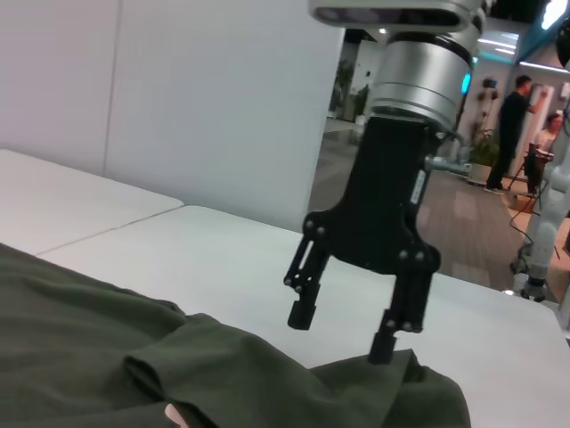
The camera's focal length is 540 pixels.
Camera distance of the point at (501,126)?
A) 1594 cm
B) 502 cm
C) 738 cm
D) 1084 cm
B
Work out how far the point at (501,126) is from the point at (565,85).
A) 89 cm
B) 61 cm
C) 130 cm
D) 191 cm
B
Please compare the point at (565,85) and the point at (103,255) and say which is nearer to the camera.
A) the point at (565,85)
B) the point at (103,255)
B
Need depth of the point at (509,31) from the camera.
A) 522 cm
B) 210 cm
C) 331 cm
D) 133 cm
A
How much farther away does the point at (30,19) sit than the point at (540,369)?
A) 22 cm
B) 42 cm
B
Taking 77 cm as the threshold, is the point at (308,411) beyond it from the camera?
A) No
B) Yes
A
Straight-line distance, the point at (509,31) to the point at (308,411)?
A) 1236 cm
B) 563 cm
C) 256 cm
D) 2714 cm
B
